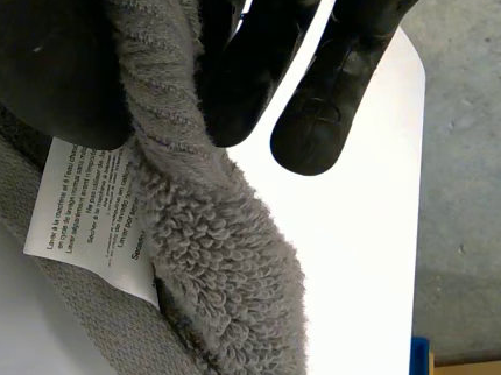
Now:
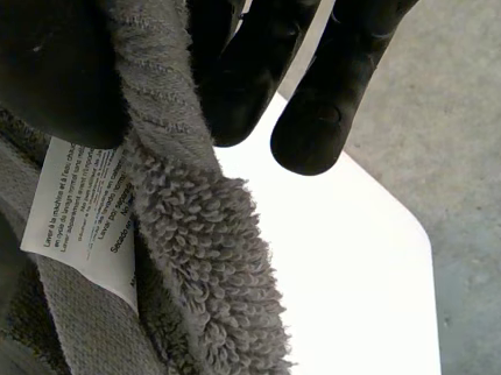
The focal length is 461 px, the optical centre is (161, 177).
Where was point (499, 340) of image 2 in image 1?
[464, 188]
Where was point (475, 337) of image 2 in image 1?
[442, 184]
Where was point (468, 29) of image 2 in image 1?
out of view
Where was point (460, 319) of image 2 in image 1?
[432, 165]
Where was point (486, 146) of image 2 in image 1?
out of view
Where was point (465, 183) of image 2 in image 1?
[480, 8]
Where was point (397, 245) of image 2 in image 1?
[393, 66]
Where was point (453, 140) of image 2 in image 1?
out of view
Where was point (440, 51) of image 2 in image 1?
out of view
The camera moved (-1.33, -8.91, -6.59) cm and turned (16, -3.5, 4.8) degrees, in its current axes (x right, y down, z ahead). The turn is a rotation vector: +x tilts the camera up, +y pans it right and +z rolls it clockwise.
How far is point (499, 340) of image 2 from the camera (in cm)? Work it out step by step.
Match in image 1: (464, 188)
Lens distortion: too large to triangulate
Depth ≈ 69.0 cm
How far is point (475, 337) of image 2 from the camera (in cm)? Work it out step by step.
Match in image 1: (442, 184)
Lens distortion: too large to triangulate
Depth ≈ 70.3 cm
